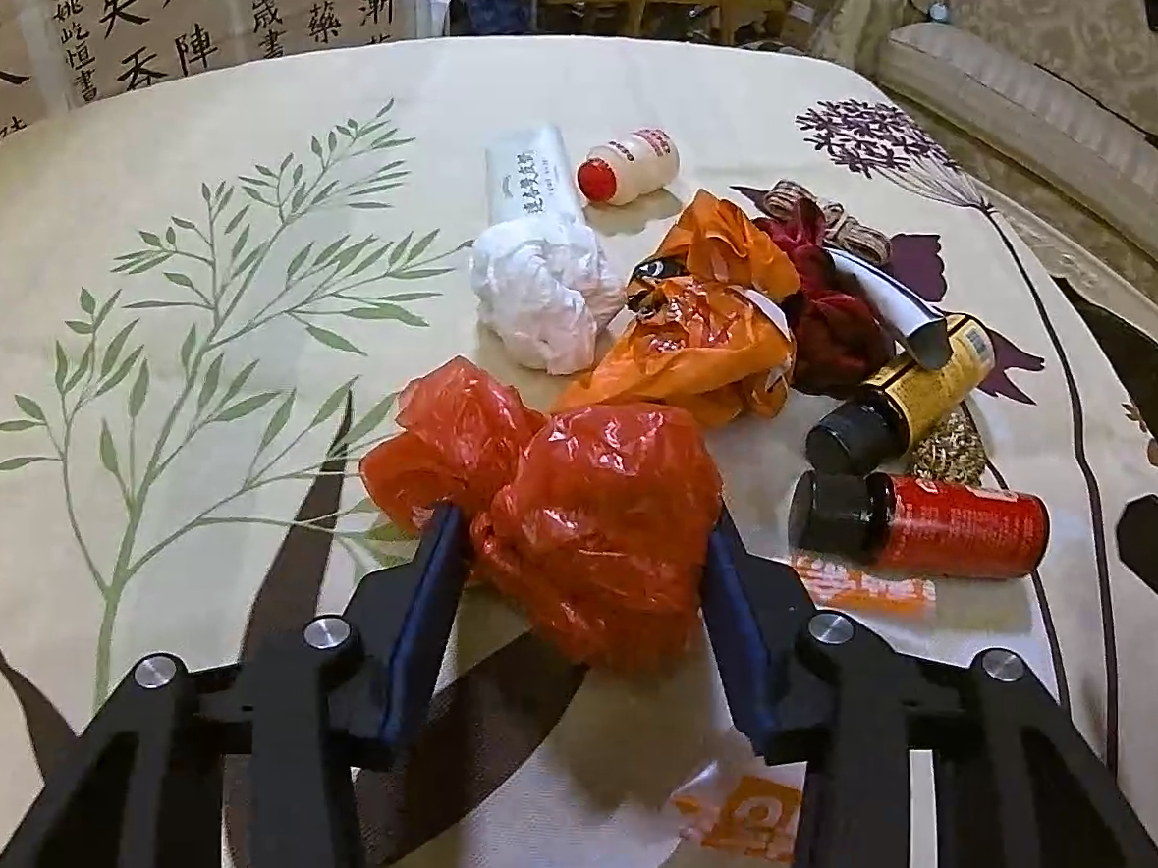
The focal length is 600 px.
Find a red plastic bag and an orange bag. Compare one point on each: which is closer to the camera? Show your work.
Red plastic bag: pixel (604, 512), depth: about 10.1 cm
Orange bag: pixel (707, 343), depth: about 13.1 cm
Compare the depths: 10.1 < 13.1
Closer to the camera: red plastic bag
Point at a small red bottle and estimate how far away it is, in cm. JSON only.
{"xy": [893, 524], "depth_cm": 12.3}
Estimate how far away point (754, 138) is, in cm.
28.7
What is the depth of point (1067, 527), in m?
0.14
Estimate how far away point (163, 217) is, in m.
0.23
